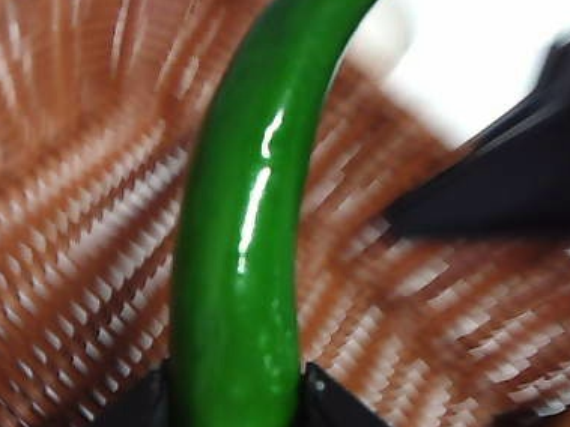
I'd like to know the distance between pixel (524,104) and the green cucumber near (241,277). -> Roughly 0.157 meters.
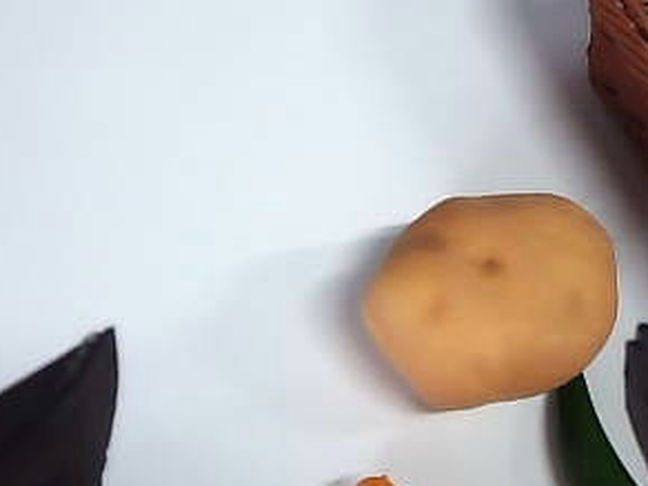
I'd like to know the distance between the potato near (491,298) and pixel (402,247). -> Roughly 0.033 meters.
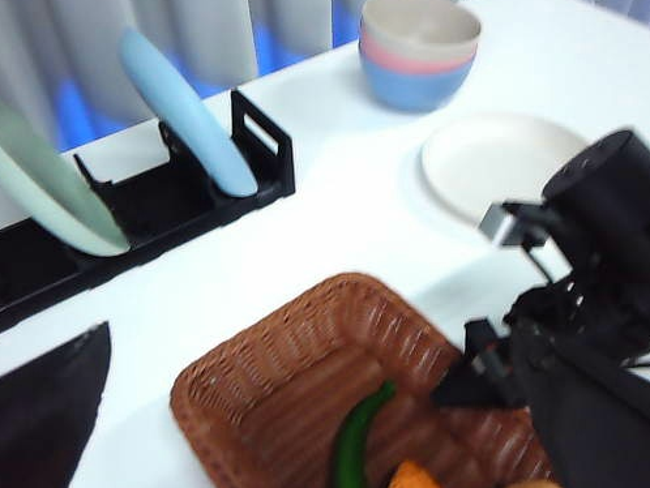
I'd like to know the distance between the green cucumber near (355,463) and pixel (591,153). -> Roughly 0.261 meters.
